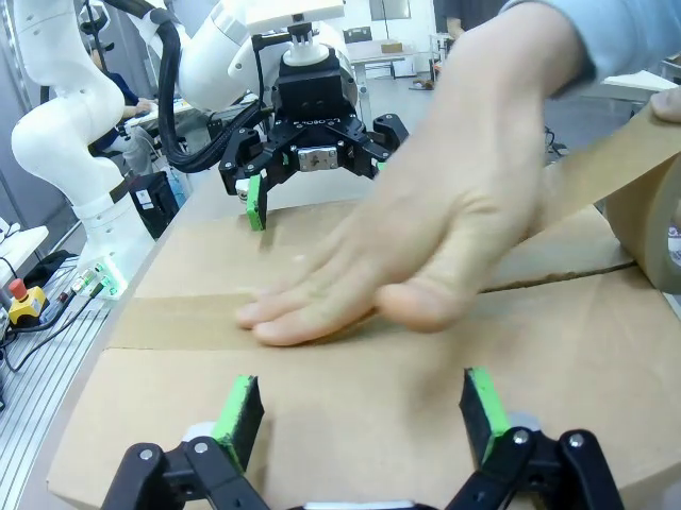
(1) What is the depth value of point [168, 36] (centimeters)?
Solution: 44.2 cm.
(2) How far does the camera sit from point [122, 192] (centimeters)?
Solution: 69.6 cm.
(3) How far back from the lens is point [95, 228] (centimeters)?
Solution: 66.0 cm.
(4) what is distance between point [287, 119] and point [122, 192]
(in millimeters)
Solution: 513 mm.
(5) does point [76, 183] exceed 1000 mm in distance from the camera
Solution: No.
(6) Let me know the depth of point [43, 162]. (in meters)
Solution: 0.522 m.
